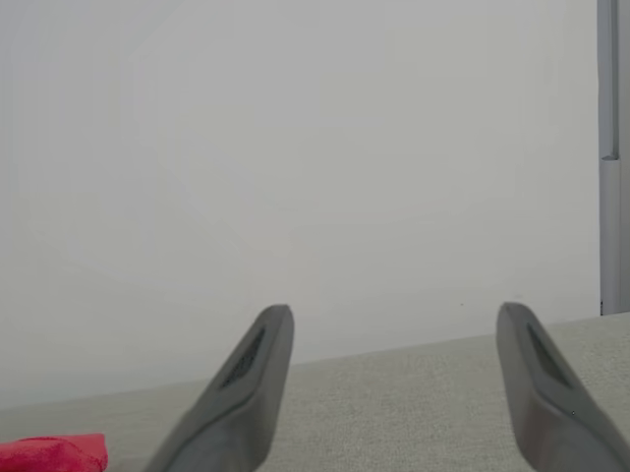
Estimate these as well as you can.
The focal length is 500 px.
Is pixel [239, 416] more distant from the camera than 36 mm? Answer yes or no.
yes
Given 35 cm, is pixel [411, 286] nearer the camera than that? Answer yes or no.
no
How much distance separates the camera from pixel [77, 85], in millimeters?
Roughly 547 mm from the viewpoint.
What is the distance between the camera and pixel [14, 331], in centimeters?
Approximately 64.6 cm.
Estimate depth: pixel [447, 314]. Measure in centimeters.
Roughly 59.4 cm.
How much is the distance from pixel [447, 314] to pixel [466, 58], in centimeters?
The distance is about 29.3 cm.
